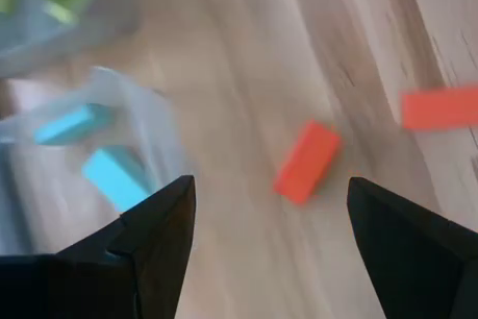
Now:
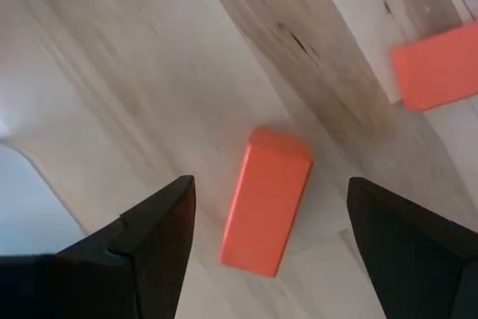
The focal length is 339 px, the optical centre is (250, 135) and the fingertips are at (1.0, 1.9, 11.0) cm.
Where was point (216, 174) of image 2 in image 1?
[280, 142]
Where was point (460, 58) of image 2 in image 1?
[440, 106]
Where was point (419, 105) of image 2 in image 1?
[411, 128]
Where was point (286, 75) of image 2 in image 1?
[337, 94]
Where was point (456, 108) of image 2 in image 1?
[434, 136]
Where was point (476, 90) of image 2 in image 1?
[446, 125]
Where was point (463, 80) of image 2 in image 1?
[440, 119]
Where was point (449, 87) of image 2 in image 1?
[431, 120]
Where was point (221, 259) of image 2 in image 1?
[274, 189]
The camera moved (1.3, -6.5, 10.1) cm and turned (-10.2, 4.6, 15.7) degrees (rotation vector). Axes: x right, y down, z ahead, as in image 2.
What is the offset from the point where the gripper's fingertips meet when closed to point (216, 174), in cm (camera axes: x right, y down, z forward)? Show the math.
Same point in image 1: (280, 142)
Lens distortion: small
Without the rotation = (280, 142) rotated by (10.2, -4.6, -15.7) degrees = (246, 77)
Parallax in y = 77 - 174 = -97 px
Pixels from centre = 77 - 135 = -58 px
Depth = (focal length * move down - pixels from centre * move ahead) / parallax = (339 * (-6.5) - (-58) * 10.1) / (-97) = (-2203.5 - (-585.8)) / (-97) = -1617.7 / (-97) = 16.7 cm
Right of the camera = (x - centre x) * depth / focal length = (216 - 250) * 16.7 / 339 = -1.7 cm
Down from the camera = (y - centre y) * depth / focal length = (174 - 135) * 16.7 / 339 = 1.9 cm
Offset = (right, down, depth) - fingertips = (-1.7, 1.9, 16.7) - (1.0, 1.9, 11.0) = (-2.7, 0.0, 5.7) cm
Between the fingers? no
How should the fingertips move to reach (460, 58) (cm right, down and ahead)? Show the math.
Same point in image 1: (440, 106)
Lens distortion: small
Without the rotation = (440, 106) rotated by (10.2, -4.6, -15.7) degrees = (390, -1)
Parallax in x = 390 - 460 = -70 px
Pixels from centre = 390 - 250 = 140 px
Depth = (focal length * move right - pixels from centre * move ahead) / parallax = (339 * 1.3 - 140 * 10.1) / (-70) = (440.7 - 1414) / (-70) = -973.3 / (-70) = 13.9 cm
Right of the camera ~ 8.8 cm
Down from the camera ~ -3.1 cm
Offset = (right, down, depth) - fingertips = (8.8, -3.1, 13.9) - (1.0, 1.9, 11.0) = (7.8, -5.0, 2.9) cm
Between the fingers? no
